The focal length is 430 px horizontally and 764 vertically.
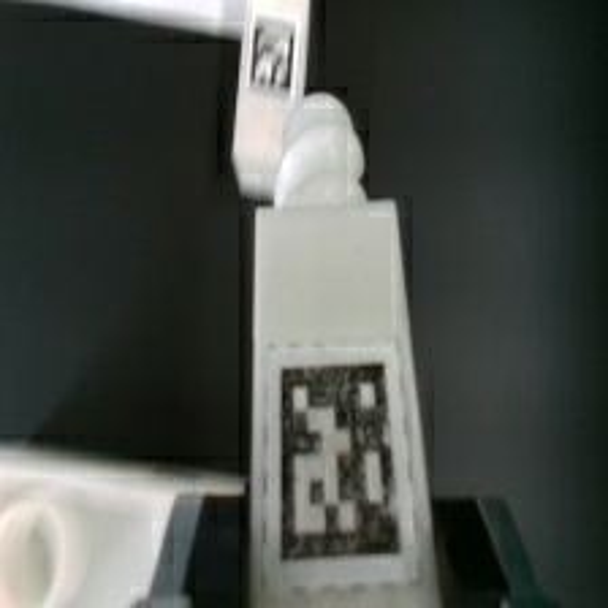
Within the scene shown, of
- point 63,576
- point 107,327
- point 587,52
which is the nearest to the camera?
point 63,576

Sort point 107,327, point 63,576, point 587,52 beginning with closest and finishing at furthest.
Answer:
point 63,576 → point 107,327 → point 587,52

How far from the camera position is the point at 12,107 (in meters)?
0.232

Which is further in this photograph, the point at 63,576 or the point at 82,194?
the point at 82,194

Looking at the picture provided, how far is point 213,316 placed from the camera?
0.732 ft

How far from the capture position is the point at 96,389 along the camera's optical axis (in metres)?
0.217

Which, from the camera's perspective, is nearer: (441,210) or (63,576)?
(63,576)

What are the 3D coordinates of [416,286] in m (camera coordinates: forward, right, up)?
(0.228, 0.058, 0.004)

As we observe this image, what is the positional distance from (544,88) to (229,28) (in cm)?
17.7

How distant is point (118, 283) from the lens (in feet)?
0.734

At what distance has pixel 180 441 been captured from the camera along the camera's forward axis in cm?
21.7

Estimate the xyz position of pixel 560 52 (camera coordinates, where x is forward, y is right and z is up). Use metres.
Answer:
(0.244, 0.143, 0.079)

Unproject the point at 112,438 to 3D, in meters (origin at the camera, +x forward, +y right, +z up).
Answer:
(0.215, -0.098, -0.039)

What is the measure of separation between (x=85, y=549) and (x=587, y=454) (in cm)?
25.4

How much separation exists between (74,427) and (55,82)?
10.6cm

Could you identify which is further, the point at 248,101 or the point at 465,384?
the point at 465,384

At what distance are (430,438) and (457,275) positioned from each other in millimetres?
51

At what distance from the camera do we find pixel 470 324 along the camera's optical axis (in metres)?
0.227

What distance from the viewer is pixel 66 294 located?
222 millimetres

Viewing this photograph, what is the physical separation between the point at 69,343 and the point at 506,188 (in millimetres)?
235

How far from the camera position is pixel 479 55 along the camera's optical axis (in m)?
0.241

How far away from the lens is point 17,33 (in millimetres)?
237

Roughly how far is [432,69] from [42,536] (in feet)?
0.793
